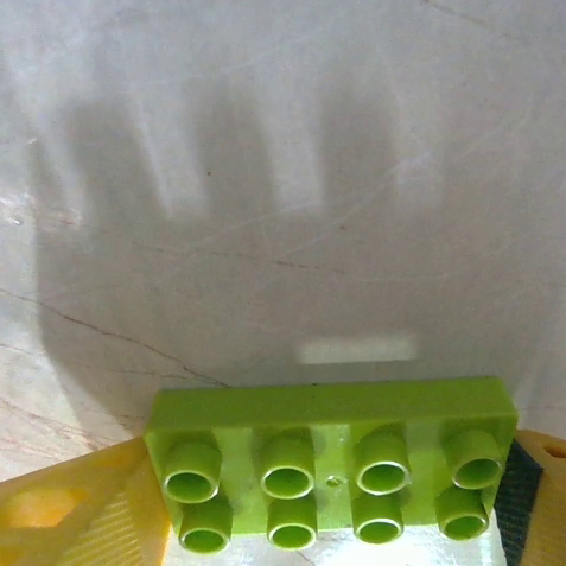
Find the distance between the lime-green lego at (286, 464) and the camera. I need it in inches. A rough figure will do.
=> Around 3 inches.
